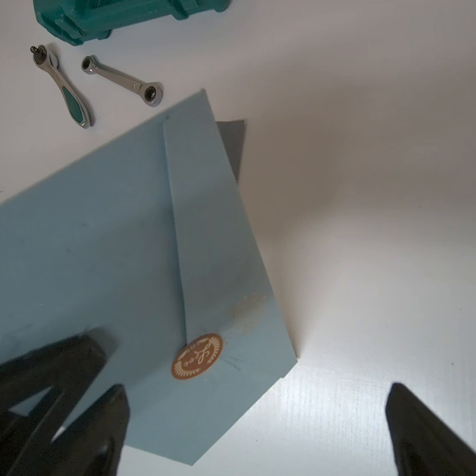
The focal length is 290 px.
Consider two claims. First: the round gold seal @ column 200, row 354 is farther from the lens than the light blue envelope @ column 120, row 249. Second: the light blue envelope @ column 120, row 249 is farther from the lens than the round gold seal @ column 200, row 354. Which one is correct, the second claim or the first claim?
the first claim
Splitting the picture with one vertical line so the round gold seal @ column 200, row 354 and the light blue envelope @ column 120, row 249 land on different sides, which side gets the light blue envelope @ column 120, row 249: right or left?
left
From this camera angle, which side of the light blue envelope @ column 120, row 249 should you search to find the round gold seal @ column 200, row 354: left or right?
right
Would the light blue envelope @ column 120, row 249 need a longer hook than the round gold seal @ column 200, row 354 to pull it in to the camera?
no
